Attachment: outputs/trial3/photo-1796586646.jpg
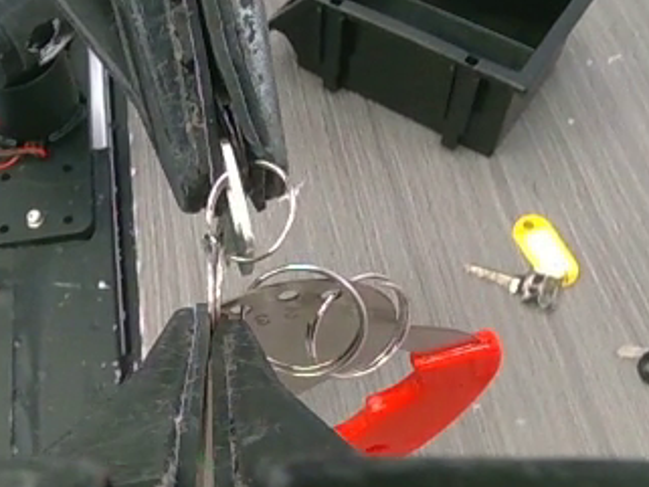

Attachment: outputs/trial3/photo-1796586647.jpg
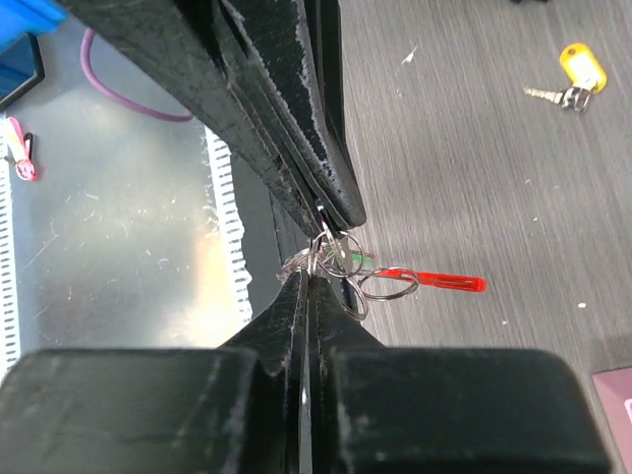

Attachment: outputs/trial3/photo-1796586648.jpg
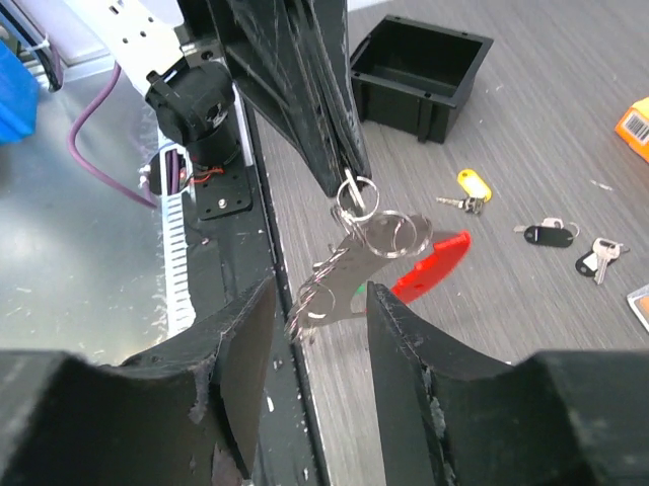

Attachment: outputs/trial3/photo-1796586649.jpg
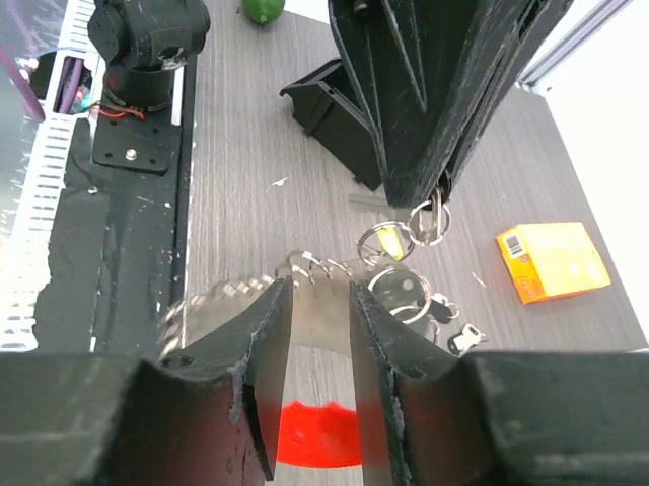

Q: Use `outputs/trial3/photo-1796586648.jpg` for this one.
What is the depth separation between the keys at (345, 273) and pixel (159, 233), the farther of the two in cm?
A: Pixel (159, 233) is 28.8 centimeters farther back.
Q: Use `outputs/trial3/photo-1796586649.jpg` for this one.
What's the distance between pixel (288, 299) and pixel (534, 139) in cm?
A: About 75.8 centimeters, straight-line.
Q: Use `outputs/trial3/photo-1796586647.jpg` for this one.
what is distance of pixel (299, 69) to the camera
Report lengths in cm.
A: About 9.2 centimeters from the camera.
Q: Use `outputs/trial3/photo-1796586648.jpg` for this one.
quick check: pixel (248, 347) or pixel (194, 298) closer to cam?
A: Looks like pixel (248, 347).
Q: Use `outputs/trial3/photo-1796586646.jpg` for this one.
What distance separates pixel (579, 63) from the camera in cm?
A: About 55.8 centimeters.
